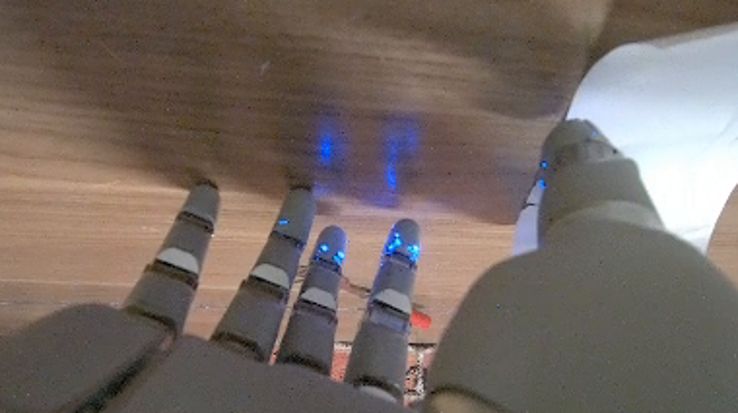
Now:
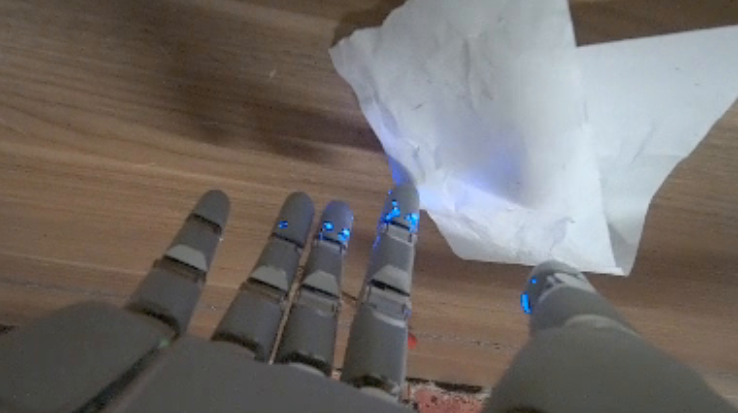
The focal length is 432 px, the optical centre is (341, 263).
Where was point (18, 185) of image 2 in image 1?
out of view
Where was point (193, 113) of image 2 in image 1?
[157, 122]
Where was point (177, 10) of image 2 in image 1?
out of view
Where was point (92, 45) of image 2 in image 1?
out of view
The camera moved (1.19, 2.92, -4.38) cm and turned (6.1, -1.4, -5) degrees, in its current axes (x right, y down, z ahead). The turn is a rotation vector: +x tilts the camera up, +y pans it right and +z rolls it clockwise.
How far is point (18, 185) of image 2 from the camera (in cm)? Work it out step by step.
Same point in image 1: out of view, so can't triangulate
Depth by eye: about 26.8 cm
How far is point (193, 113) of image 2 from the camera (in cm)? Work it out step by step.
Same point in image 1: (157, 122)
Lens distortion: small, but non-square pixels can throw off triangulation
Depth by eye: about 19.4 cm
